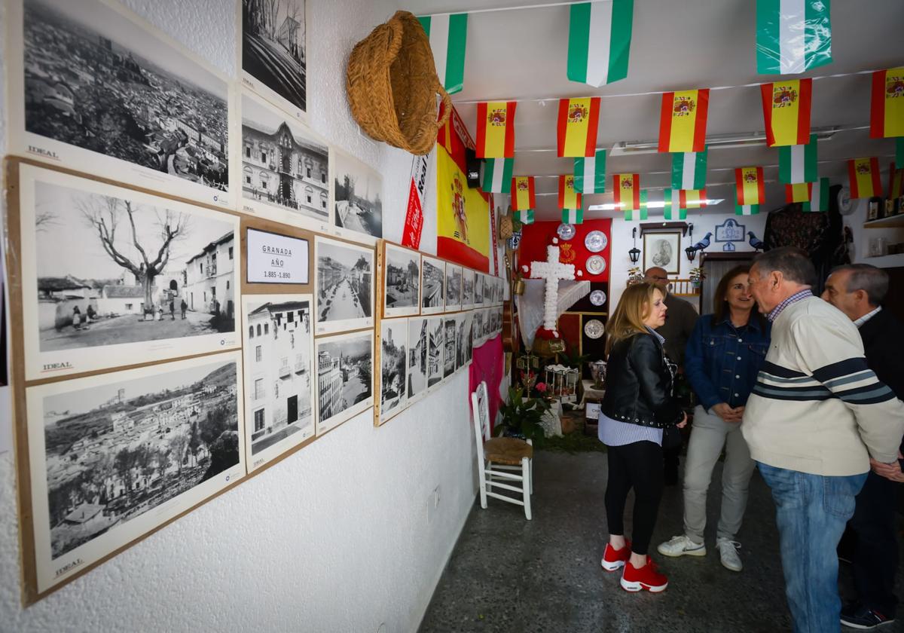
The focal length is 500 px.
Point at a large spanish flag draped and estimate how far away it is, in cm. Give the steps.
Location: (460, 203)
Endpoints: (453, 108), (469, 266)
Span in pixels = sqrt((469 - 453)^2 + (266 - 108)^2) = 159 px
True span ≈ 94.4 cm
Depth = focal length * true span / span in pixels = 500 * 94.4 / 159 = 296.9 cm
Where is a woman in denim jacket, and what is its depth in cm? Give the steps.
Location: (719, 415)
Endpoints: (703, 553), (738, 266)
Span in pixels = sqrt((738 - 703)^2 + (553 - 266)^2) = 289 px
True span ≈ 158.4 cm
Depth = focal length * true span / span in pixels = 500 * 158.4 / 289 = 274.0 cm
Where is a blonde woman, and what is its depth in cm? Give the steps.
Location: (637, 429)
Endpoints: (632, 589), (640, 283)
Span in pixels = sqrt((640 - 632)^2 + (589 - 283)^2) = 306 px
True span ≈ 151.2 cm
Depth = focal length * true span / span in pixels = 500 * 151.2 / 306 = 247.1 cm
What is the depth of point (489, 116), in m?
2.944
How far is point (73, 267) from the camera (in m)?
0.927
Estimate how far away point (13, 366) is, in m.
0.873
